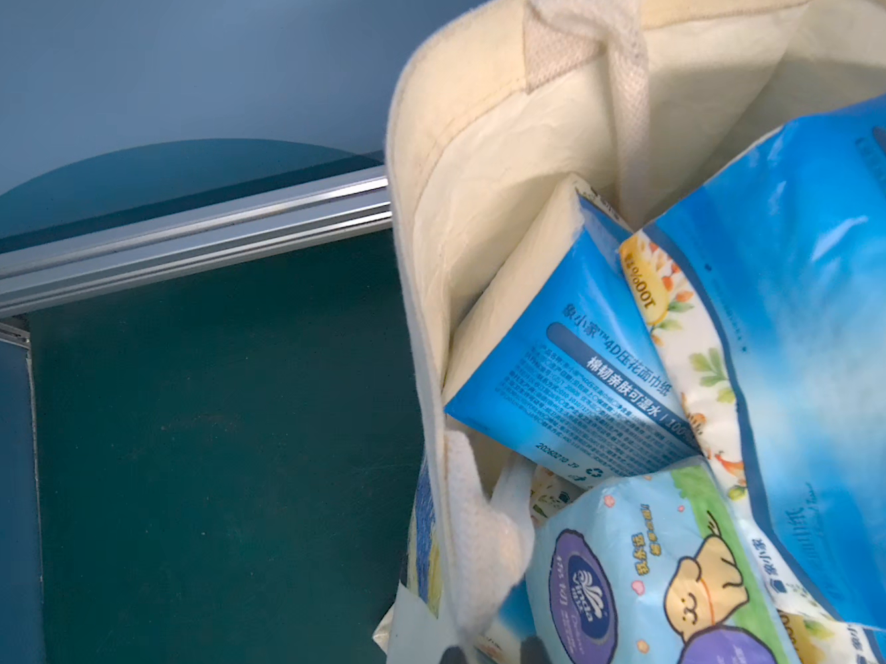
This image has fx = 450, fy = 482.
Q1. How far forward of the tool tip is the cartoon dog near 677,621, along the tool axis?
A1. Around 0.022 m to go.

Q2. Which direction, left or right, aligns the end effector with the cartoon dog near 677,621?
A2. right

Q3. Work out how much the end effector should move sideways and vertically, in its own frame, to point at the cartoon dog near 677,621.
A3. The gripper should go 0.053 m to the right and 0.028 m down.

